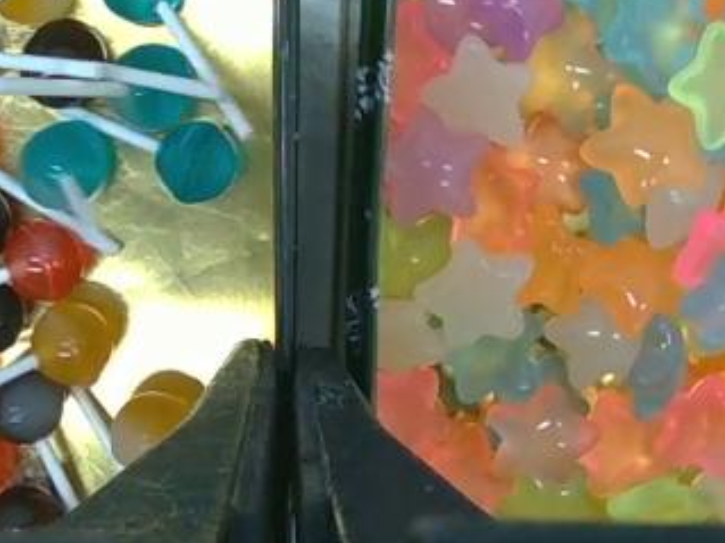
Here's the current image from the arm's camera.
[request] What's the camera's distance to the spot at pixel (562, 82) in centimeters? Digits only.
[reply] 17.9
[request] the depth at the spot at pixel (160, 119) in centimeters? Digits only.
[reply] 16.8
[request] Depth of the spot at pixel (151, 123) minus depth of the spot at pixel (357, 498) in centimeters? Digits only.
[reply] 8.1
[request] Okay, the spot at pixel (592, 269) versus the spot at pixel (312, 201): which one's closer to the camera?
[reply] spot at pixel (312, 201)
[request] Work out how far the spot at pixel (660, 123) is from the camera's viewpoint. I need it in centimeters. Digits only.
[reply] 18.2
[request] Could you work out the distance between the spot at pixel (592, 269) and the spot at pixel (160, 119) in centimeters? Digits only.
[reply] 8.4
